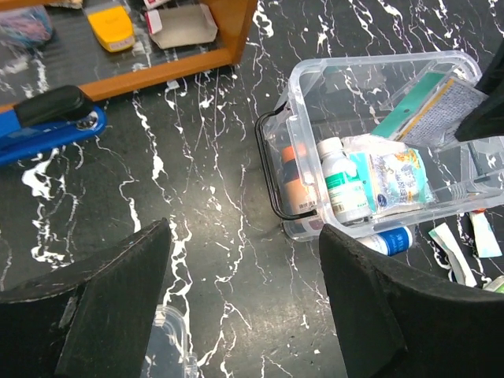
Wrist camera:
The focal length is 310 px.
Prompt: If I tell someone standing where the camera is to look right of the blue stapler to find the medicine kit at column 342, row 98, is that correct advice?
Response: Yes

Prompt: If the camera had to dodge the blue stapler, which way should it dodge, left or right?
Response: Right

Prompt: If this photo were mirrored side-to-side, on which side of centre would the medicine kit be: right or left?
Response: Left

